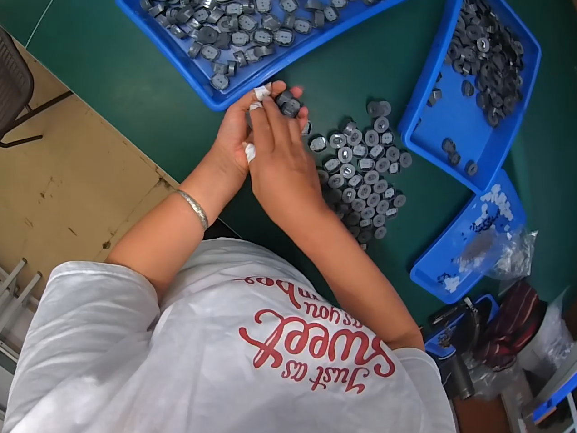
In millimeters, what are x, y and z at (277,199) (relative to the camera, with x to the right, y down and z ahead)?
(-12, -19, 301)

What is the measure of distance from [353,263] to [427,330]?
0.663m

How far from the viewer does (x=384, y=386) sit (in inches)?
8.41

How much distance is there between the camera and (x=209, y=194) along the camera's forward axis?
1.099ft

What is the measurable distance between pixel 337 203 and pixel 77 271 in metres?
0.419

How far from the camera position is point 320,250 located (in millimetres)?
310

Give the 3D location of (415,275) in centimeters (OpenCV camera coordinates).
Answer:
(30.1, 13.4, 60.1)

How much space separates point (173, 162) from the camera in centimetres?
42.7

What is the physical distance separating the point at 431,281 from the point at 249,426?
63.0cm

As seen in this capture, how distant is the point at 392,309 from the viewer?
0.318m

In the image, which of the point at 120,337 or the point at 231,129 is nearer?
the point at 120,337

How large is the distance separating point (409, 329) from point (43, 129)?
5.570 feet

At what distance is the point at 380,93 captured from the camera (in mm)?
421

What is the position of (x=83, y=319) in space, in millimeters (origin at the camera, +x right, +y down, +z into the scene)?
(-168, 89, 178)

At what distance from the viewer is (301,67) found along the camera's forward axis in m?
0.389

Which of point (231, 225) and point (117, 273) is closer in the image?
point (117, 273)

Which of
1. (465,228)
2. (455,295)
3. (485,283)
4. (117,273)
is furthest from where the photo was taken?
(485,283)

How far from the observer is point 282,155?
0.289 m

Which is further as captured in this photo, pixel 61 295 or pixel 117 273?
pixel 117 273

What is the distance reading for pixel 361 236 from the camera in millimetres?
542

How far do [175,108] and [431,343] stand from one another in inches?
38.25

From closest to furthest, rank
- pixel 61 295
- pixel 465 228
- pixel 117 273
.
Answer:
pixel 61 295 < pixel 117 273 < pixel 465 228

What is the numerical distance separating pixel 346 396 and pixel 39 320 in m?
0.296
